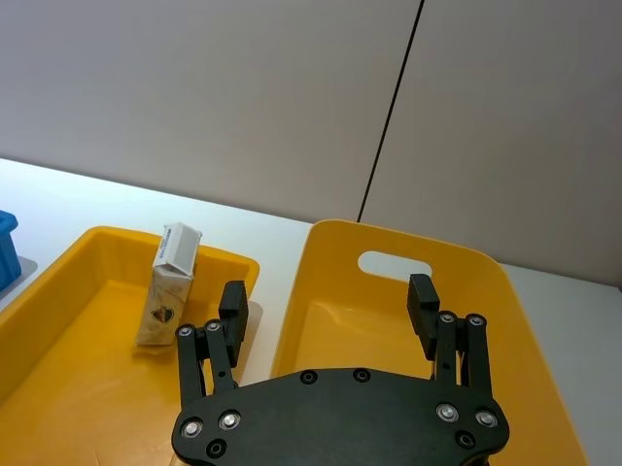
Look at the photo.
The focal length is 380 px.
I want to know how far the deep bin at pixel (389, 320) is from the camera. Roughly 45.1cm from the viewpoint.
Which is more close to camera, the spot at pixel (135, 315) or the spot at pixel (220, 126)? Looks like the spot at pixel (135, 315).
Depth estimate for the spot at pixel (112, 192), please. About 55.0cm.
